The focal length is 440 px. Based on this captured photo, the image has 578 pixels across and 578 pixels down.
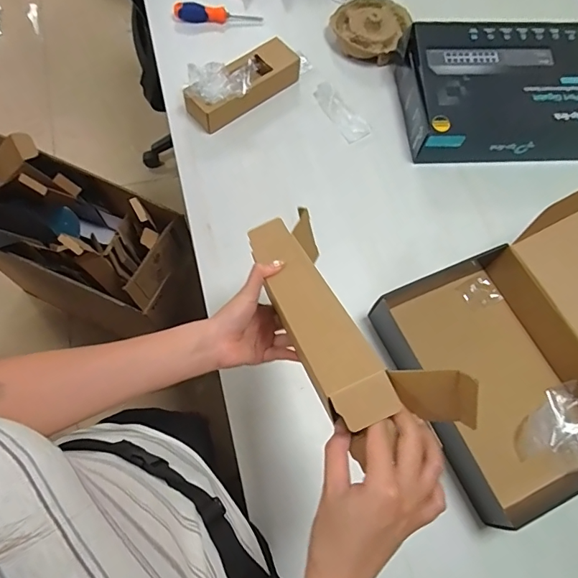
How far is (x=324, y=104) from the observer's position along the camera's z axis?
0.906 meters

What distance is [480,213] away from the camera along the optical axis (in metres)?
0.848

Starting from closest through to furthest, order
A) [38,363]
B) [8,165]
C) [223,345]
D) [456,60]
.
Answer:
[38,363] < [223,345] < [456,60] < [8,165]

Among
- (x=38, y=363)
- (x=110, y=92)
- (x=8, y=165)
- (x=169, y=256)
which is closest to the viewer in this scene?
(x=38, y=363)

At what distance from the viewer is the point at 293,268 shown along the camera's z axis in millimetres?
526

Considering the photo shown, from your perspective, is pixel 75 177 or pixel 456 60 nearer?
pixel 456 60

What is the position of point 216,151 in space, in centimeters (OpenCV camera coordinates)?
(-13.9, -26.2, 86.0)

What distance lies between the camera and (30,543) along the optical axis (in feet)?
0.588

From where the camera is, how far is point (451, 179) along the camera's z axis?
0.860 metres

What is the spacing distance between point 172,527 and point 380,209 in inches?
28.37

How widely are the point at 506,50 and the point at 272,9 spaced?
0.502m

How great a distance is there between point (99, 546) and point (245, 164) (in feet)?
2.505

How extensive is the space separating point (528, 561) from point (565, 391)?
0.248m

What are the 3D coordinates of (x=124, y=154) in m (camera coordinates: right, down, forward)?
(-0.666, -0.544, 1.815)

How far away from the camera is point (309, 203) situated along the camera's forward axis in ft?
2.948

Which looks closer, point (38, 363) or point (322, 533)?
point (322, 533)

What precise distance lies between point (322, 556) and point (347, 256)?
67.9cm

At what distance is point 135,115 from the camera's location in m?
1.780

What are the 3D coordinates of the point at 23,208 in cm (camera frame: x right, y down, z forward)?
(-62.2, -18.7, 103.7)

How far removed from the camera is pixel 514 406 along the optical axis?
2.227ft

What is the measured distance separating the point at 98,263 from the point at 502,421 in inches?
32.61

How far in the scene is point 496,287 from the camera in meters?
0.746

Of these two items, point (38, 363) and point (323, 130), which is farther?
point (323, 130)
